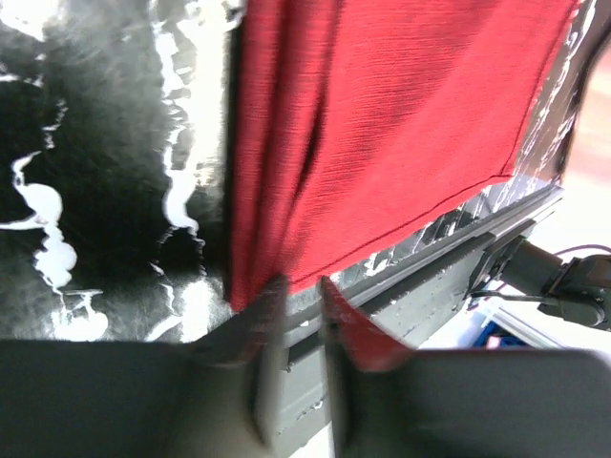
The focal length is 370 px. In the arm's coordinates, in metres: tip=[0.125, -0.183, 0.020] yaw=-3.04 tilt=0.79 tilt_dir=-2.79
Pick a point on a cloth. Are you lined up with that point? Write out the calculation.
Cloth: at (383, 110)
Where the gripper would land if lowered straight down: (290, 271)
Gap right in the picture ≈ 0.048 m
Gap up in the picture ≈ 0.055 m
Picture right, in the arm's axes = (cos(yaw), sin(yaw)) = (cos(-3.04), sin(-3.04)) = (-0.995, -0.101)
Picture up, in the arm's axes = (-sin(yaw), cos(yaw)) = (0.101, -0.995)
Move = gap right × picture right + gap up × picture up = 0.048 × (-0.995, -0.101) + 0.055 × (0.101, -0.995) = (-0.042, -0.060) m
New position = tip + move = (0.125, -0.183) + (-0.042, -0.060) = (0.083, -0.243) m
Distance to move = √((-0.042)² + (-0.060)²) = 0.073 m
Lined up (within 0.02 m)? 0.073 ≥ 0.02, so no
